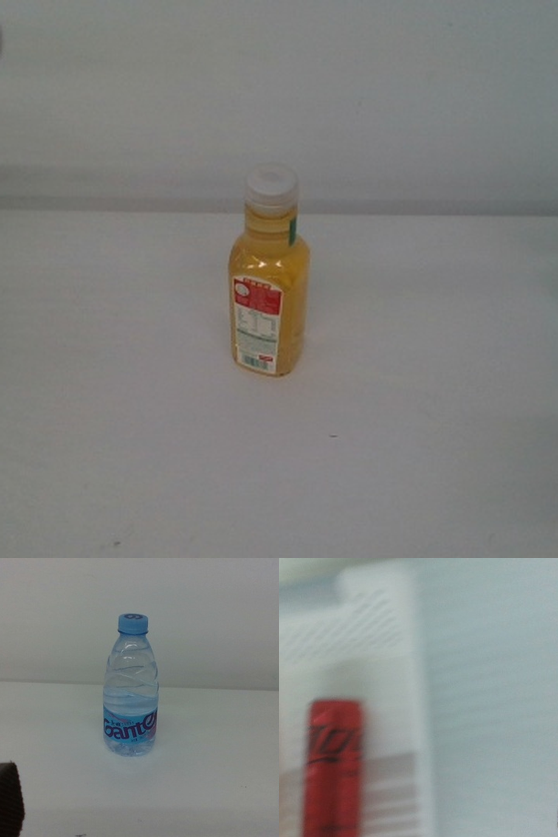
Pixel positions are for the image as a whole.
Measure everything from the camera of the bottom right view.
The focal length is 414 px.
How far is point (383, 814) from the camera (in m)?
0.406
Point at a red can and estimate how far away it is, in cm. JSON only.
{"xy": [332, 774], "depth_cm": 36.3}
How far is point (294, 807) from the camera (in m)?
0.420
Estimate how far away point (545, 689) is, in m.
0.417
